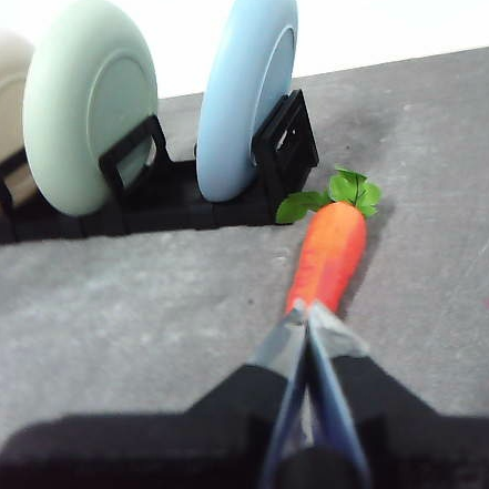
Question: How does the arm need to move the fingertips, in the gripper frame, to reach the blue plate at <245, 80>? (Unit: cm) Reply in plain English.
Answer: Along the gripper's own axes, the blue plate at <245, 80> is offset from the fingertips by 4.2 centimeters to the left, 3.8 centimeters up and 24.1 centimeters forward.

Question: Give the along-axis distance from the fingertip plane to the carrot at <327, 257>. (Unit: cm) Reply in plain English.
Answer: Only counting the approach direction, the carrot at <327, 257> is forward of the fingertip plane by 17.7 centimeters.

Question: Which direction, left or right, aligns the end effector with the carrot at <327, 257>? Reply in plain English.
Answer: In this image, the carrot at <327, 257> sits on the gripper's right.

